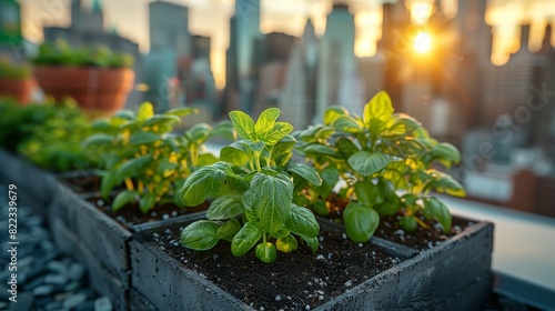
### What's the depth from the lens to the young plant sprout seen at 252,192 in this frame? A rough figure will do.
54 centimeters

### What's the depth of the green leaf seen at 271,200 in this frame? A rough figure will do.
53 centimeters

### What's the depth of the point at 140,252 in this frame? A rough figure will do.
65 centimeters

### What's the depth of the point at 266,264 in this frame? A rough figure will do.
59 centimeters

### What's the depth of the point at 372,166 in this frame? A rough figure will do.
62 centimeters

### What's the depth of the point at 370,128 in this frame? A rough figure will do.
70 centimeters

